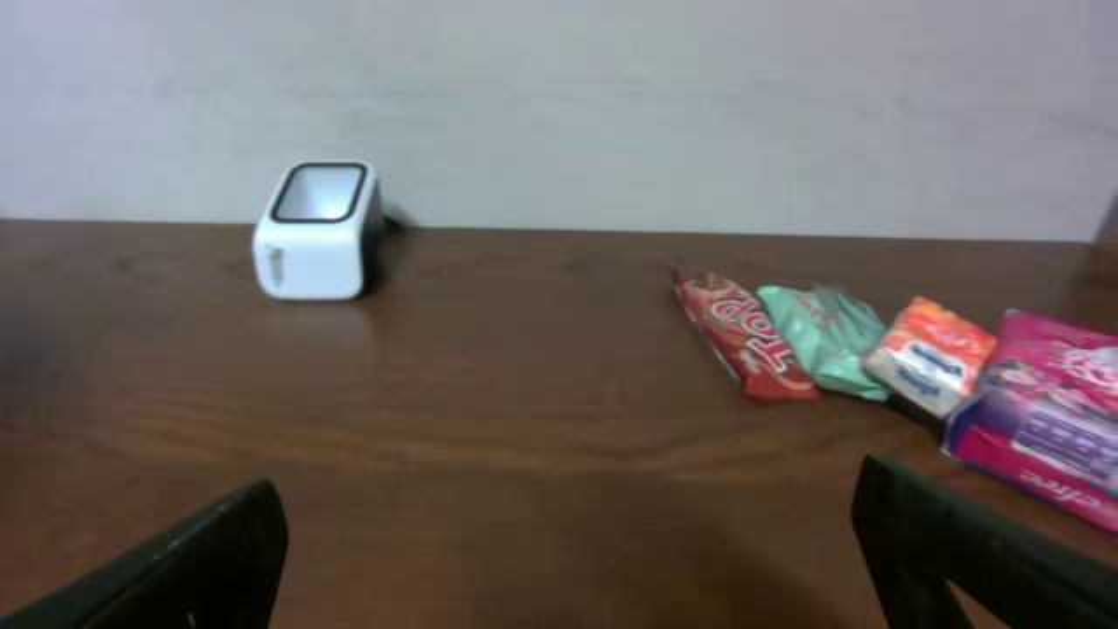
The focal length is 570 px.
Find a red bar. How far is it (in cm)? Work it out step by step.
Location: (743, 332)
Edges: (718, 353), (768, 317)
Size in pixels = sqrt((768 - 718)^2 + (353 - 317)^2) = 62 px
True size: about 4.7 cm
Depth = focal length * true size / size in pixels = 570 * 4.7 / 62 = 43.2 cm
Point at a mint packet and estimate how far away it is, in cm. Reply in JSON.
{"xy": [830, 336], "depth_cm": 39.1}
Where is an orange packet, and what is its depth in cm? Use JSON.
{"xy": [931, 355], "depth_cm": 33.2}
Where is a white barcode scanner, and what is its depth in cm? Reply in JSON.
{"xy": [318, 231], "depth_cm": 45.7}
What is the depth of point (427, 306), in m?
0.480
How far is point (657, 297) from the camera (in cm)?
49.6
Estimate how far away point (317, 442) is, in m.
0.342
